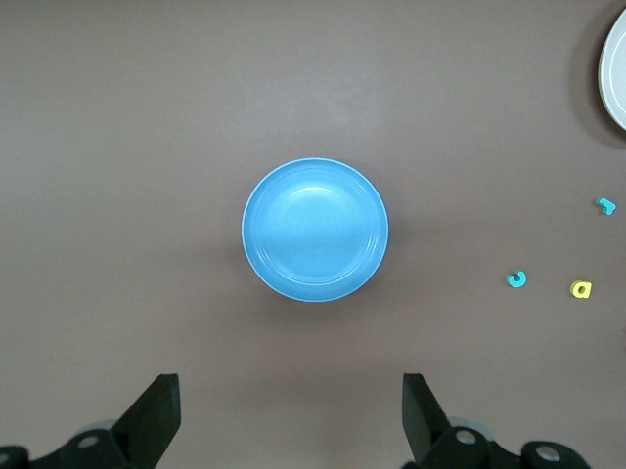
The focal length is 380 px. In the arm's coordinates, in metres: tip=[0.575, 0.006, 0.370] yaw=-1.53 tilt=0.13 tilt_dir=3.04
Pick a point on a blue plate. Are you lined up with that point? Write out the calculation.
Blue plate: pixel (315, 230)
Where the gripper would land: (313, 226)
Gap right in the picture ≈ 0.002 m
Gap up in the picture ≈ -0.005 m
Picture right, in the arm's axes = (cos(yaw), sin(yaw)) = (cos(-1.53), sin(-1.53)) = (0.041, -0.999)
Picture up, in the arm's axes = (-sin(yaw), cos(yaw)) = (0.999, 0.041)
Move = gap right · picture right + gap up · picture up = 0.002 · (0.041, -0.999) + (-0.005) · (0.999, 0.041) = (-0.005, -0.002) m
Target = tip + move = (0.575, 0.006) + (-0.005, -0.002) = (0.570, 0.004) m
Length of the move = √((-0.005)² + (-0.002)²) = 0.005 m
Lined up (within 0.02 m)? 0.005 < 0.02, so yes
